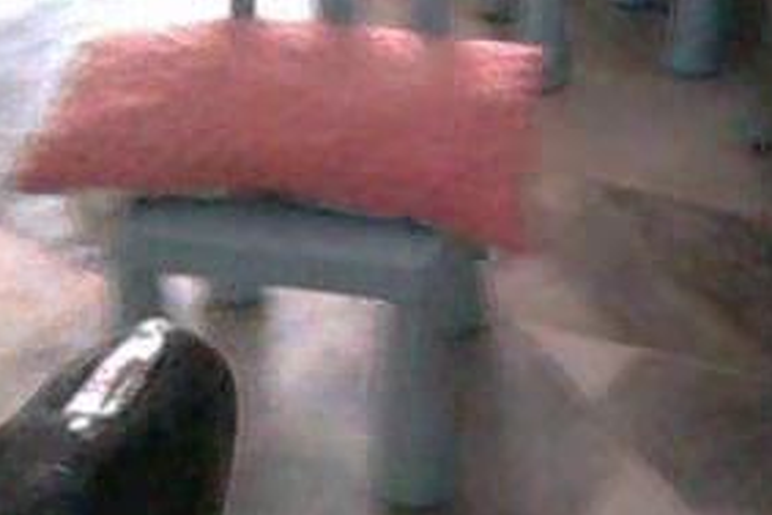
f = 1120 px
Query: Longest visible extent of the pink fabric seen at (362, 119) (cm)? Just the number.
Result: 42.5
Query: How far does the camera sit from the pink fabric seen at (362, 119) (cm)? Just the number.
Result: 96.1
